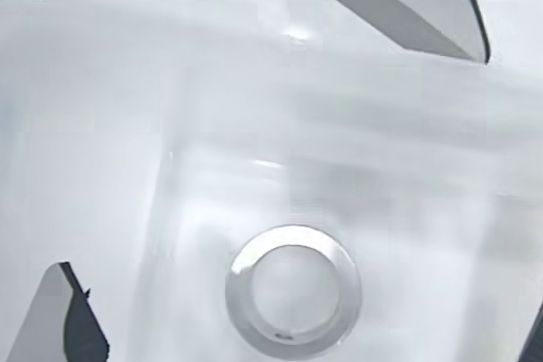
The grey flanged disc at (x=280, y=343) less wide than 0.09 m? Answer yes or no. Yes.
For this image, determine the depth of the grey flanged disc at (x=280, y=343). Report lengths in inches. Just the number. 7.2
